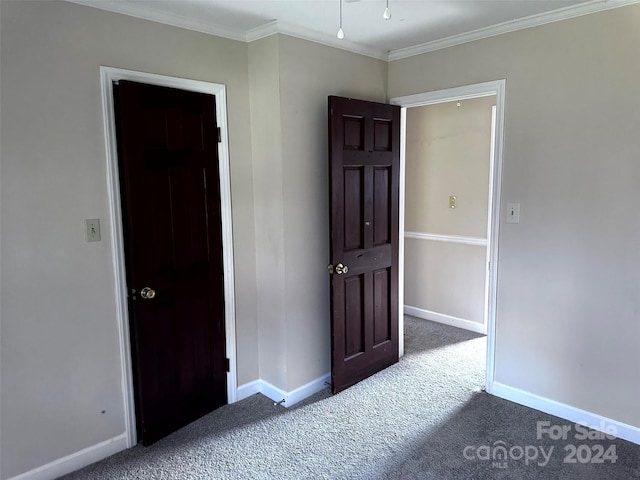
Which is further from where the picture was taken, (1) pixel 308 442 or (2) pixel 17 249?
(1) pixel 308 442

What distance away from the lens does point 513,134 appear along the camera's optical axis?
2748mm

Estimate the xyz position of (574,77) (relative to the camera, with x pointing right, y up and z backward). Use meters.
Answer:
(1.47, 0.94, -2.49)

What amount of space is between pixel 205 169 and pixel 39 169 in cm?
88

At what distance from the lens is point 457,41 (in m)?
2.92

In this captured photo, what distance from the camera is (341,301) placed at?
3.01 m

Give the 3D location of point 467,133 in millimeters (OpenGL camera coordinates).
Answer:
(1375, 993, -4023)

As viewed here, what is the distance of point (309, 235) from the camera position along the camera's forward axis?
2951 millimetres

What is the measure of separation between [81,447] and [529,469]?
2.37 meters

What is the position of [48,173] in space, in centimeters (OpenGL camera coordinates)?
(-131, 32, -209)

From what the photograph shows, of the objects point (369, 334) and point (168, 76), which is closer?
point (168, 76)

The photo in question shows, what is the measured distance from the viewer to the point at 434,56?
121 inches

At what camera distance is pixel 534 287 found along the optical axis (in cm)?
276

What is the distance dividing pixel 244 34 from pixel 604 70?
7.03 ft

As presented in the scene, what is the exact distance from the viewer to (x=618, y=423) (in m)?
2.51

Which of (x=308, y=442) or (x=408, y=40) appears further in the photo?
(x=408, y=40)

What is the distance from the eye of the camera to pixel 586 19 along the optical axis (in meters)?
2.41

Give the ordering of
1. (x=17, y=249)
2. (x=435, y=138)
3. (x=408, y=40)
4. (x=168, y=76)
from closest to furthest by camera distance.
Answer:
(x=17, y=249), (x=168, y=76), (x=408, y=40), (x=435, y=138)

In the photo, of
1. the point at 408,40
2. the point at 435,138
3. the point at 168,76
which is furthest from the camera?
the point at 435,138

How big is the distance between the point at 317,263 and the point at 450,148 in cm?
201

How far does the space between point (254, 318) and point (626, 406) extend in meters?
2.33

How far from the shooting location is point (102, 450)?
236cm

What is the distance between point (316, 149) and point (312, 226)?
20.6 inches
